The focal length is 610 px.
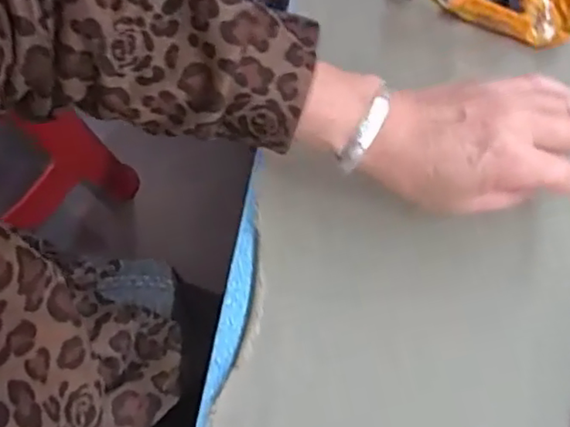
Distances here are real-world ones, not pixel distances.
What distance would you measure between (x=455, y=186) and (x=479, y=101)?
47 mm

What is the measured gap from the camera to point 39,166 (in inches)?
35.04

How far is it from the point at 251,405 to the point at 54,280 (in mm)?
130

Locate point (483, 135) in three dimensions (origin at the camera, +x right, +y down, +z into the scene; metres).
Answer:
(0.103, -0.040, 0.305)

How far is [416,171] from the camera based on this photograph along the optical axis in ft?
1.04

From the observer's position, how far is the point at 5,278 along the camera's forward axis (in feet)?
0.81

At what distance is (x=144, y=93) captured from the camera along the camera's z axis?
0.32 metres

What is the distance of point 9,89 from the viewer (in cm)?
29.6

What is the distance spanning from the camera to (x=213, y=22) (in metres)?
0.31

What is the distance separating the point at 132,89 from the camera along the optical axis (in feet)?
1.06

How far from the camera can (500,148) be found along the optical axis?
0.990ft

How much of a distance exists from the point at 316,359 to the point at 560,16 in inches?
12.34

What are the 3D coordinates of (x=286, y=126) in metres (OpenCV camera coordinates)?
(0.002, -0.047, 0.324)

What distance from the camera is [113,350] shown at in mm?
389

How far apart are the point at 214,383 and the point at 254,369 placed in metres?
0.02

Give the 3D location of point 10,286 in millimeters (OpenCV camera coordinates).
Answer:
(-109, 29, 252)

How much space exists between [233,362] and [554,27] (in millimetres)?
335
